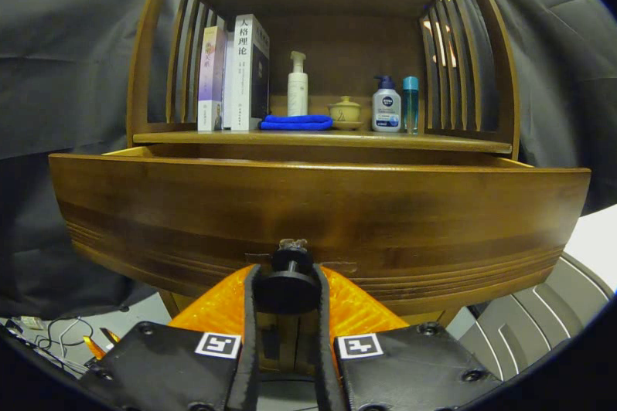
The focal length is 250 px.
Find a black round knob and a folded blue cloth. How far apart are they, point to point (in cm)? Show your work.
Black round knob: at (288, 288), depth: about 11.4 cm
Folded blue cloth: at (296, 122), depth: about 47.5 cm
Offset in the image plane: about 17.0 cm
Depth offset = 47.5 - 11.4 = 36.1 cm
Total distance = sqrt(offset in the image plane^2 + depth offset^2) = sqrt(17.0^2 + 36.1^2) = 39.9 cm
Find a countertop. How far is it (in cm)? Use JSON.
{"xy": [449, 143], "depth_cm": 26.4}
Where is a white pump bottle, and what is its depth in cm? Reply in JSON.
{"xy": [298, 84], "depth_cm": 51.8}
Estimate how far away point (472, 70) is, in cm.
31.8
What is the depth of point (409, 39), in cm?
54.9
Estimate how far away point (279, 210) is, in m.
0.161
